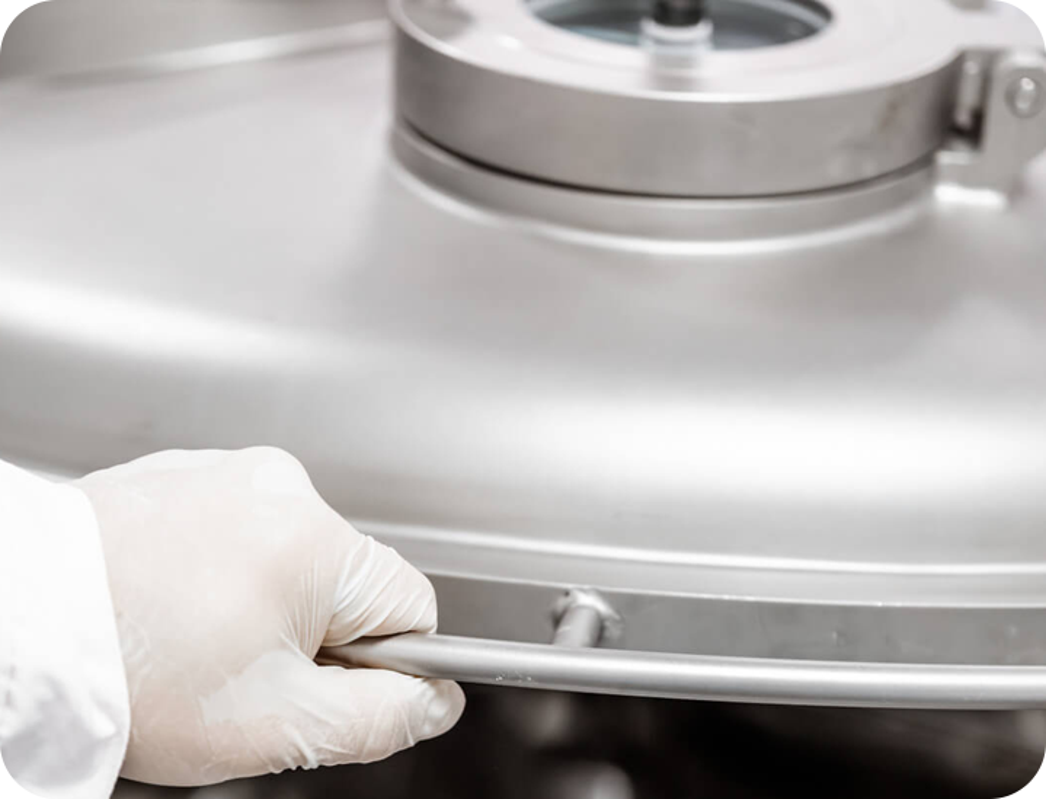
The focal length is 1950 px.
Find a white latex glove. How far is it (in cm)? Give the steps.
Position in the image: (255, 620)
Edges: (118, 466), (377, 757)
Size in pixels = √((377 − 118)² + (757 − 466)²) = 390 px
Actual size ≈ 11.5 cm
Distance from the camera = focal length × actual size / size in pixels = 1950 × 11.5 / 390 = 57.5 cm
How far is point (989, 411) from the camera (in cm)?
64.7
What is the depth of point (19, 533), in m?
0.564
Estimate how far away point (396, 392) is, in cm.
65.3
